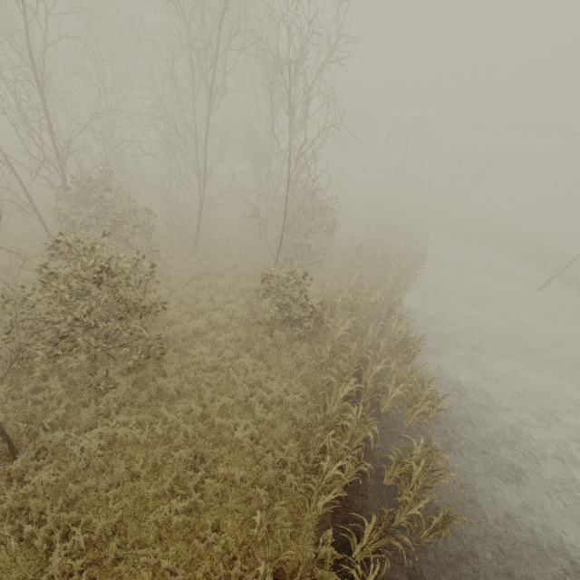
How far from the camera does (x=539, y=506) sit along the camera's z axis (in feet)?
25.2

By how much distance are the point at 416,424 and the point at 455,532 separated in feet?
8.07

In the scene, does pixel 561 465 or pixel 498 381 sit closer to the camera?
pixel 561 465

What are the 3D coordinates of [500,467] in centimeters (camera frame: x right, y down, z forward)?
(612, 515, 843)

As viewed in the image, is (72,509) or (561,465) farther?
(561,465)

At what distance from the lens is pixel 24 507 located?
214 inches

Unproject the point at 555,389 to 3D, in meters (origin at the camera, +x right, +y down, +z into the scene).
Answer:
(11.27, 4.22, 12.33)

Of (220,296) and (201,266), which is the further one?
(201,266)

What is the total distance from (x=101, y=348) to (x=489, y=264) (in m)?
29.4

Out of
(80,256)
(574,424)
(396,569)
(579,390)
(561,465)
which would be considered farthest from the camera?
(579,390)

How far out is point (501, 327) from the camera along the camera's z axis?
16.1m

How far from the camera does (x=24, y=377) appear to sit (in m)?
7.36

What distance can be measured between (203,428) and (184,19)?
40.7ft

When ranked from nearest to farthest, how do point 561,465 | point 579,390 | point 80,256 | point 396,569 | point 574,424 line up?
point 396,569 < point 80,256 < point 561,465 < point 574,424 < point 579,390

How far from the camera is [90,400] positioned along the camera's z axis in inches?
294

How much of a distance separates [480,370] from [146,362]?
42.4ft

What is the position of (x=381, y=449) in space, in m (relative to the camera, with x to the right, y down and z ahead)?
(2.54, 4.43, 8.02)

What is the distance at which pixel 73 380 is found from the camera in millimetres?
7793

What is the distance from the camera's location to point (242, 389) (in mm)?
8195

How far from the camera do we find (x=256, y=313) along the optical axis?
38.3 feet

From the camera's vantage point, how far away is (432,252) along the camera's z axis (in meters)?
25.3
